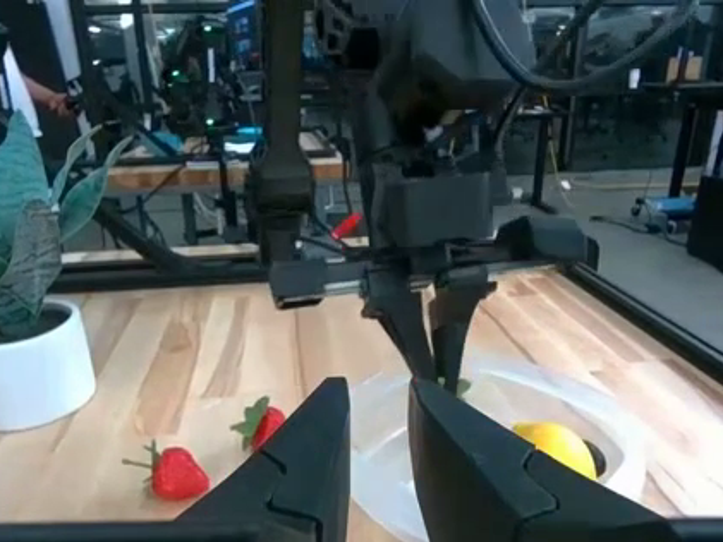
Query: Move the jaws to point at the lemon located at <553, 438>: how far each way? Measure in mm.
Result: Right by 116 mm / down by 133 mm
Query: Move the jaws to point at the strawberry located at <263, 412>: how far each way? Measure in mm.
Result: Left by 66 mm / down by 157 mm
Query: Exercise: find the lateral displacement from the fingertips to the white pot located at <26, 383>. Measure in mm.
Result: Left by 250 mm
Query: Tell me the along-axis distance from the gripper's tips to the lemon located at <553, 438>. Measure in mm.
Result: 186 mm
Query: Where along the depth axis is the white pot located at <26, 383>, counting from the camera? Measure in mm.
Result: 422 mm
